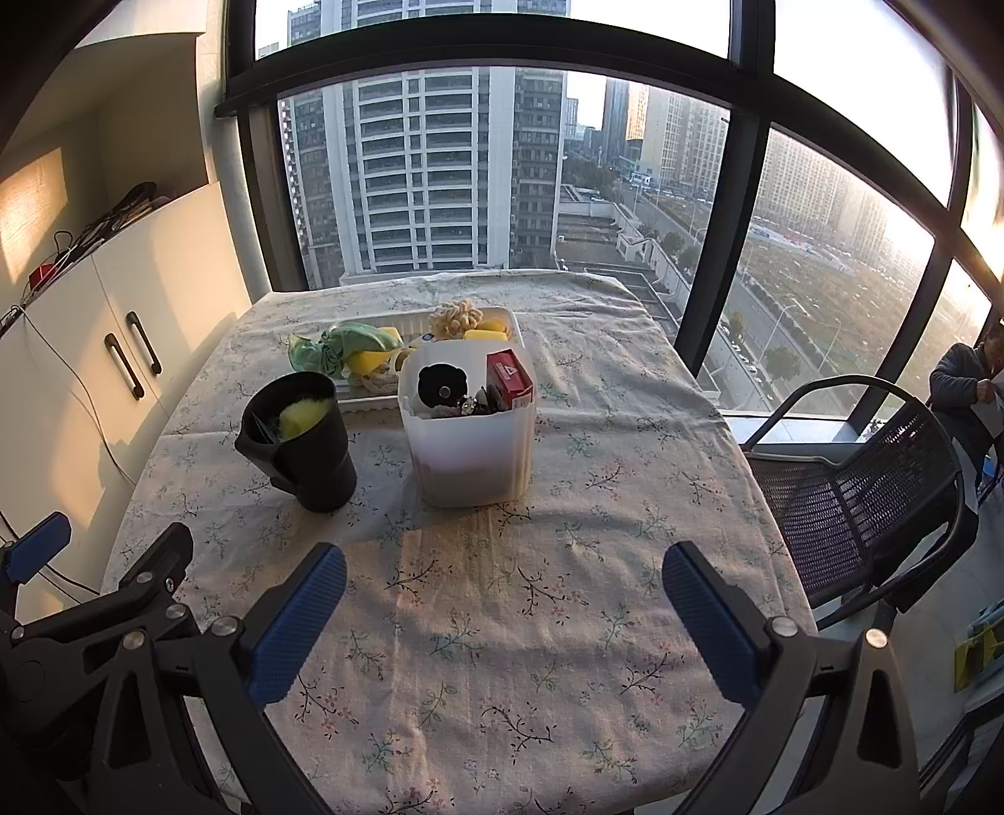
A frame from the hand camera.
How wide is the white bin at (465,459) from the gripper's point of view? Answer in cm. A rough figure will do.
10 centimeters
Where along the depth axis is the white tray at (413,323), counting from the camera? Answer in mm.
549 millimeters
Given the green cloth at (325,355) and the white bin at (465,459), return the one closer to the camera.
the white bin
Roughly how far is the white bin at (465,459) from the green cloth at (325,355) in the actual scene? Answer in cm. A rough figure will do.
24 centimeters
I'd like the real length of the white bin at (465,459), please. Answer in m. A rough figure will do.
0.15 meters
